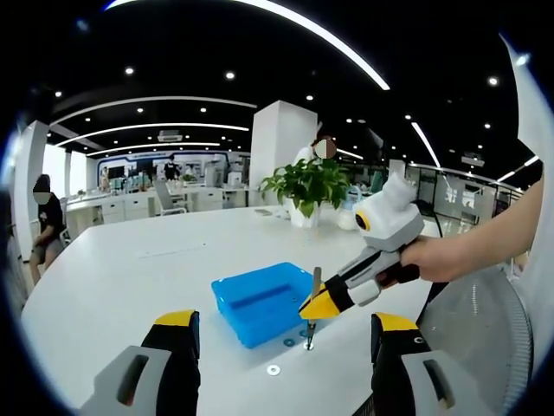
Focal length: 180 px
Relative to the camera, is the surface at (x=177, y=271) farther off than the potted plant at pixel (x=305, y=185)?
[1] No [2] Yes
1
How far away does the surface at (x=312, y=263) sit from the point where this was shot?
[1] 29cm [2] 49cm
2
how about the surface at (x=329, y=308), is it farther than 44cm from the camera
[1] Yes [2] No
2
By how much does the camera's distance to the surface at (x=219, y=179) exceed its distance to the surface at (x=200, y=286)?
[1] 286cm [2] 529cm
1
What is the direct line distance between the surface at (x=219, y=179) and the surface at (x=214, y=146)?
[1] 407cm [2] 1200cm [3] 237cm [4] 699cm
3
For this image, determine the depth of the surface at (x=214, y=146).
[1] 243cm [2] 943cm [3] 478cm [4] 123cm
3
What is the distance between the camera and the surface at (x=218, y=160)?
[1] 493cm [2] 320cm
1
